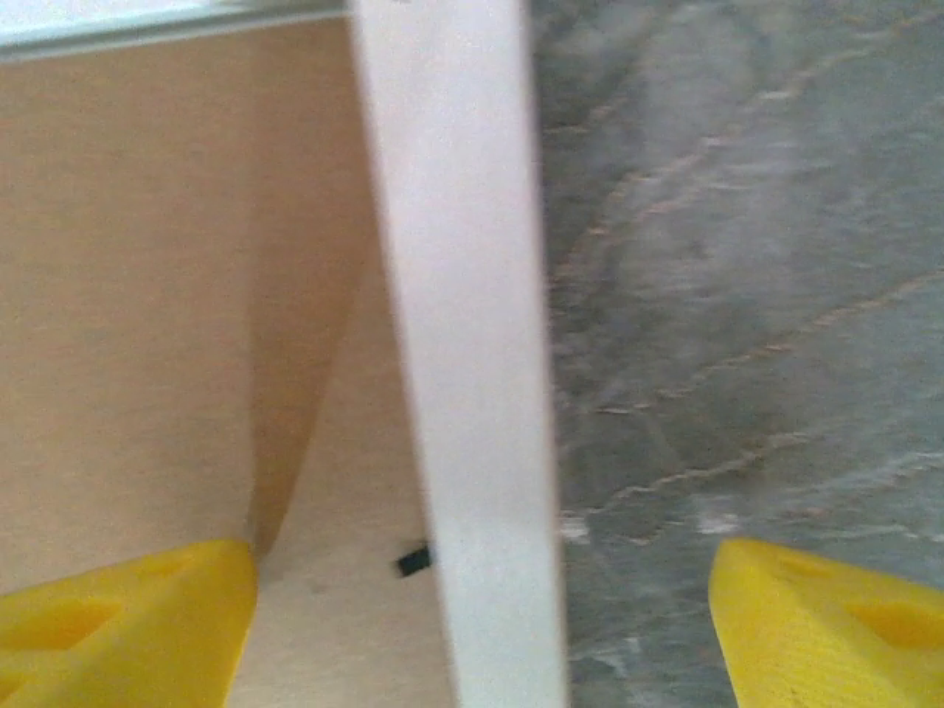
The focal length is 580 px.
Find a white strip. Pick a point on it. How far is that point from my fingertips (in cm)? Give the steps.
Where the fingertips would meet: pixel (480, 566), depth ≈ 9.3 cm
White strip: pixel (444, 62), depth ≈ 8.1 cm
Ahead = object depth − fingertip depth = 8.1 − 9.3 = -1.2 cm
Right of the fingertips ≈ -0.5 cm
Down from the fingertips ≈ -7.5 cm
Total distance = √(ahead² + right² + down²) = √((-1.2)² + (-0.5)² + (-7.5)²) = 7.6 cm
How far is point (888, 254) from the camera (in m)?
0.088
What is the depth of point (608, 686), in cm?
12.4
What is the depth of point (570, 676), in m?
0.124
